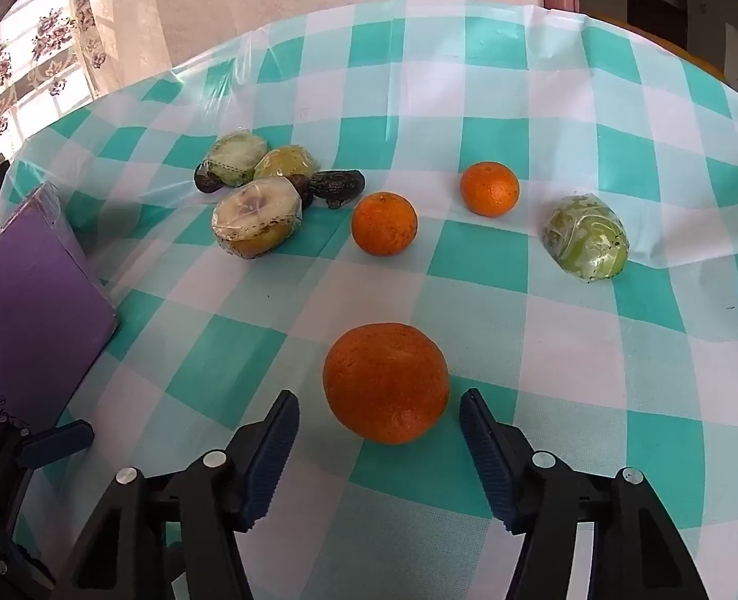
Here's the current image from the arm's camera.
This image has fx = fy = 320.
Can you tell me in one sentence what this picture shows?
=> A black two-fingered gripper is reaching toward a round orange fruit on a table with a teal-and-white checked cloth, with more produce, some of it wrapped in clear plastic, further back.
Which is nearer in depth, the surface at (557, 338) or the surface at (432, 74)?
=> the surface at (557, 338)
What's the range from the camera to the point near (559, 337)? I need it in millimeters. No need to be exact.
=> approximately 133 mm
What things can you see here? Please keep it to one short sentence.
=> I can see round orange fruits, plastic-wrapped produce, a dark wrinkled item, a purple box-like object, a checked tablecloth and a black gripper.
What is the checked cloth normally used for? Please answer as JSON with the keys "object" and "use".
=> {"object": "checked tablecloth", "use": "covering a table to protect and decorate it"}
